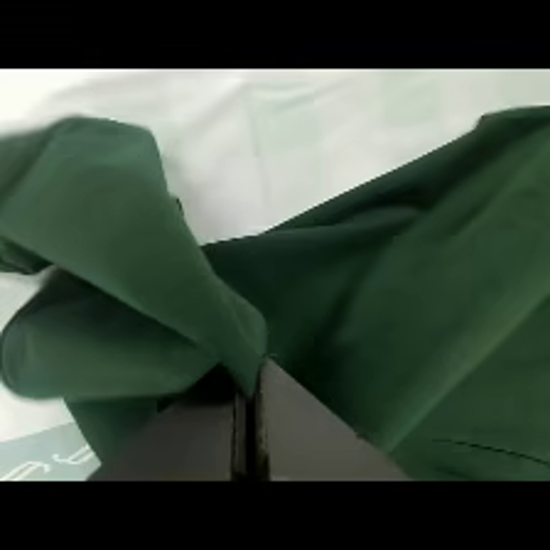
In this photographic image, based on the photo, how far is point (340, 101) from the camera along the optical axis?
33.3cm

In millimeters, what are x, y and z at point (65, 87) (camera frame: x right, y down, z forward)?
(-97, -100, 298)

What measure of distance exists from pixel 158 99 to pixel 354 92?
11.1cm

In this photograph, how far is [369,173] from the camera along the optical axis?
0.341 metres

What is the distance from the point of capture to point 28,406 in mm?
306

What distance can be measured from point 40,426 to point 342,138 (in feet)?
0.746

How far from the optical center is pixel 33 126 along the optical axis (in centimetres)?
29.3

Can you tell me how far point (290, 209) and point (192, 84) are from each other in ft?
0.280

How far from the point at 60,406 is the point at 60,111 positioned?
15.2 centimetres

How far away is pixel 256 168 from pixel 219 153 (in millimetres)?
22

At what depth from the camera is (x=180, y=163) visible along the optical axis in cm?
31.5

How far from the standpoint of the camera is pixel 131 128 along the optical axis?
0.302 metres

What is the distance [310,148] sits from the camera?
0.331 meters

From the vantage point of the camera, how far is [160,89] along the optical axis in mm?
309

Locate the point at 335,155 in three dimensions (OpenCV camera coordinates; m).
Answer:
(0.045, -0.073, 0.335)

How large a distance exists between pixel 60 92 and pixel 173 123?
0.058 metres

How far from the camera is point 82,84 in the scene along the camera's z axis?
0.300m

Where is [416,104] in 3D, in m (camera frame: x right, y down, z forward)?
(0.093, -0.106, 0.345)
